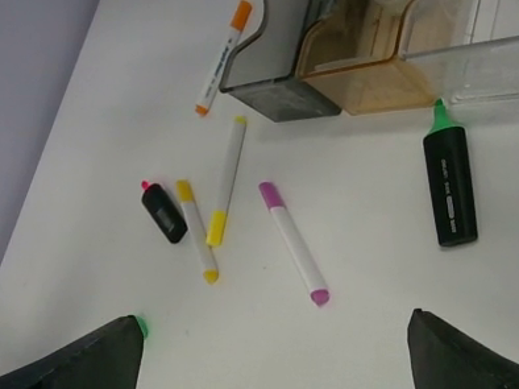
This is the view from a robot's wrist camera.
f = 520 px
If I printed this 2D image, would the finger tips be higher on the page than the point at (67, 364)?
Yes.
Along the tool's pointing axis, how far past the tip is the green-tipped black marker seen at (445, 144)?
The gripper's remaining advance to be level with the green-tipped black marker seen at (445, 144) is 179 millimeters.
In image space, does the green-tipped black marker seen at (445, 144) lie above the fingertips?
Yes.
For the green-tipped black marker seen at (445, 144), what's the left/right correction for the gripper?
The off-center distance of the green-tipped black marker seen at (445, 144) from the gripper centerline is 101 millimeters right.
